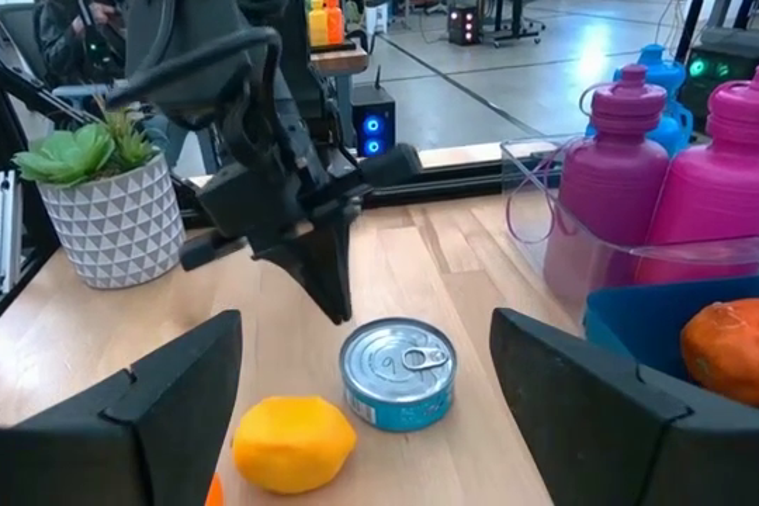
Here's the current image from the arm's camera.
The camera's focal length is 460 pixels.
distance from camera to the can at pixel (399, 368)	33 centimetres
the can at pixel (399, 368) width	8 centimetres
